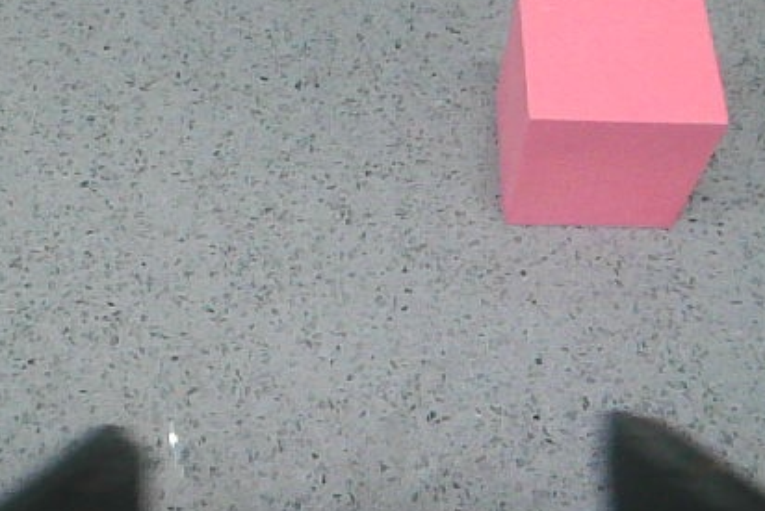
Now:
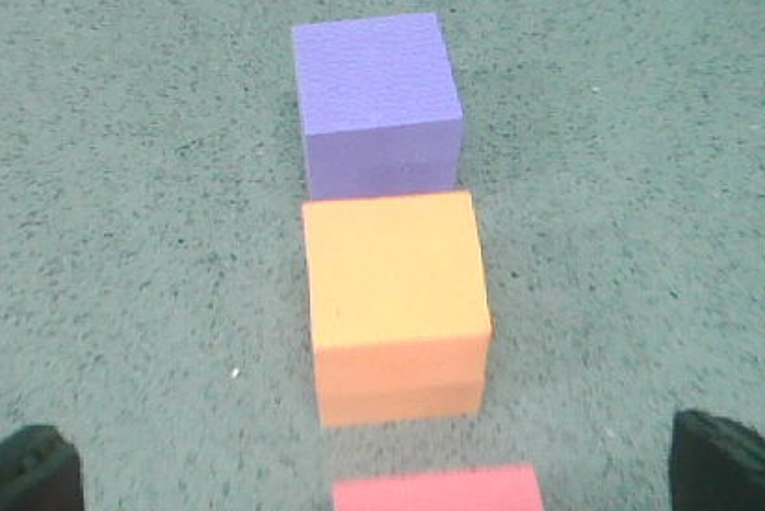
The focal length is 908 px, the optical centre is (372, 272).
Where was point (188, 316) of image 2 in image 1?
out of view
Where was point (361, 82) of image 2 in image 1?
out of view
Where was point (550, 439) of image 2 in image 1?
hidden
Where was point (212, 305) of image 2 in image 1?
out of view
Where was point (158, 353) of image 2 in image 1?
out of view
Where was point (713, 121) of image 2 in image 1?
out of view
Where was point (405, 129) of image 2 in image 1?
out of view
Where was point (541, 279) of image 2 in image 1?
out of view
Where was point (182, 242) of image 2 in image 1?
out of view
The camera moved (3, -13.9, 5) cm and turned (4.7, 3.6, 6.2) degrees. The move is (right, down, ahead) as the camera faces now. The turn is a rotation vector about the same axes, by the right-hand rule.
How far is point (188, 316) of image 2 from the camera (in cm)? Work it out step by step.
In image 1: out of view, so can't triangulate
Estimated depth ~ 36.1 cm
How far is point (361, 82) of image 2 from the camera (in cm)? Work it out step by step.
In image 1: out of view, so can't triangulate
Estimated depth ~ 34.9 cm
